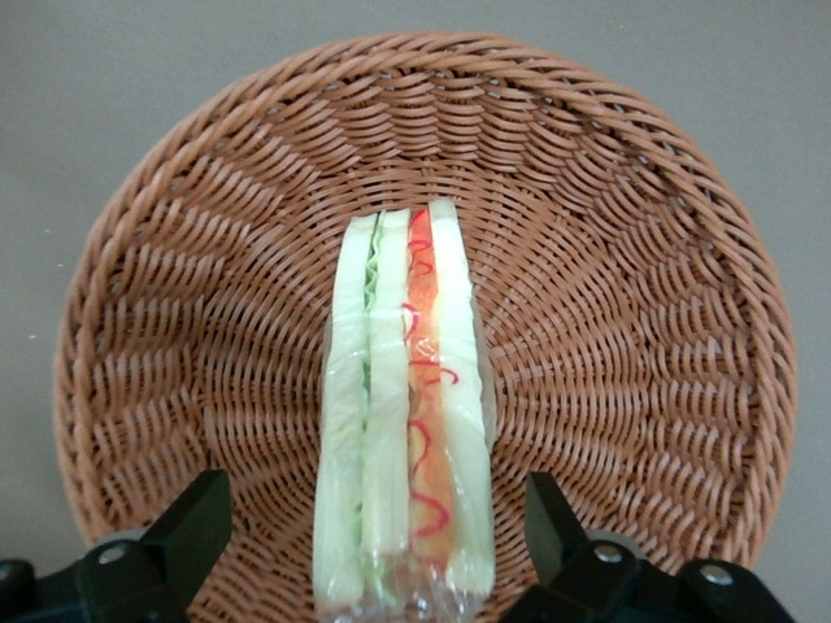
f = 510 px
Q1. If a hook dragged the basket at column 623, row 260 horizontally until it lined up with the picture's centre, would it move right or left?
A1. Left

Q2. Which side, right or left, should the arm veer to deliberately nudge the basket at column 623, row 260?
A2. Right

